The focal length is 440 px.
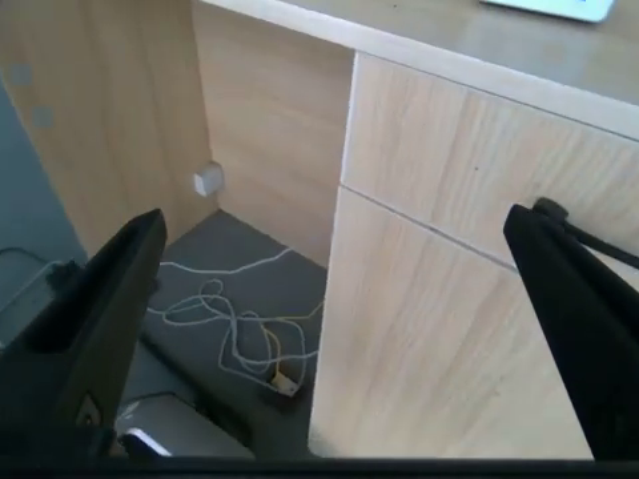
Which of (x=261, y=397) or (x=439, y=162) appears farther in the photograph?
(x=261, y=397)

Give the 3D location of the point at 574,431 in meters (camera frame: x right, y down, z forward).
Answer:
(0.257, 0.194, 0.441)

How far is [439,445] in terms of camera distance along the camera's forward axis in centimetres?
62.8

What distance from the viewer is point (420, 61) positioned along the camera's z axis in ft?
1.06

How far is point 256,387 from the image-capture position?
3.960 ft

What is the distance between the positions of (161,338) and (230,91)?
0.76 m

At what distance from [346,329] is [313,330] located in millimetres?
757

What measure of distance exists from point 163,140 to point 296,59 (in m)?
0.50

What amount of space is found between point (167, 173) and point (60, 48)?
1.582 feet

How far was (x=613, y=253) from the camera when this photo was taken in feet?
0.94

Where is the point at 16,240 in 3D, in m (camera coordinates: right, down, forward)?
(-1.009, 0.003, 1.411)

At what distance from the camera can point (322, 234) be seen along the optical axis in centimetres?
134.7

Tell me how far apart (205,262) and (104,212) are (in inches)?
14.97

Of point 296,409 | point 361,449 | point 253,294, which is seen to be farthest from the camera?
point 253,294

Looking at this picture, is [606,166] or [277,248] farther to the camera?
[277,248]

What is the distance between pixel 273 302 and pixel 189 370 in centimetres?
31.8

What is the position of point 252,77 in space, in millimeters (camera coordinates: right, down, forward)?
(-172, -413, 1106)

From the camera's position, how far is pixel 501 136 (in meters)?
0.28

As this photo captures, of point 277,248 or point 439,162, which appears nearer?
point 439,162

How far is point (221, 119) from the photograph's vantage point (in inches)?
50.40

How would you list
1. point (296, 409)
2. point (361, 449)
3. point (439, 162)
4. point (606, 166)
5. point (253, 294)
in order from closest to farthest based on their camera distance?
point (606, 166)
point (439, 162)
point (361, 449)
point (296, 409)
point (253, 294)

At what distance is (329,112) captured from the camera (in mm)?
1035

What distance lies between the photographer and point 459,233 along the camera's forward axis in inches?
13.93
